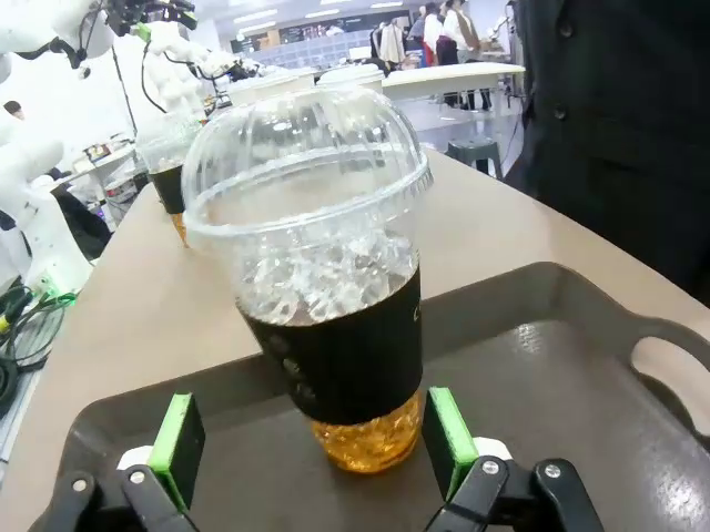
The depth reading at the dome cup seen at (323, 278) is 5.0 in.
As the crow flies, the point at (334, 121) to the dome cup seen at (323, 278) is 2.0 in.
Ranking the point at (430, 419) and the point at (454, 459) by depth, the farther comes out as the point at (430, 419).
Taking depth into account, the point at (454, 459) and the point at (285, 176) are 3.7 in apart.
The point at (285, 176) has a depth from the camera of 4.7 in.
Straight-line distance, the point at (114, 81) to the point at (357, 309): 111.4 in.
